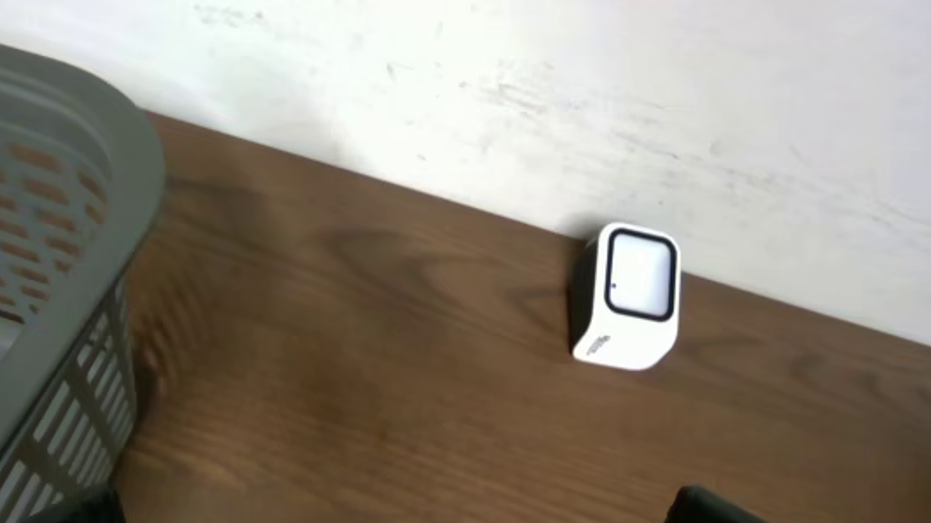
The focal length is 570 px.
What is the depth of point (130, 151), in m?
0.27
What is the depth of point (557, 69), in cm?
48.4
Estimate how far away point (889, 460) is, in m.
0.59
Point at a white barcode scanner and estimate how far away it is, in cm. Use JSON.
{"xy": [625, 282], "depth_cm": 53.4}
